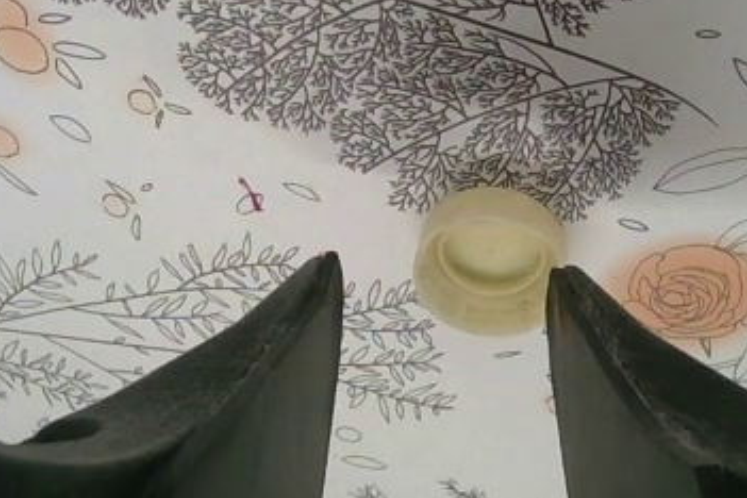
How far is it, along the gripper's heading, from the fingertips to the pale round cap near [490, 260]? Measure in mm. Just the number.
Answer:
15
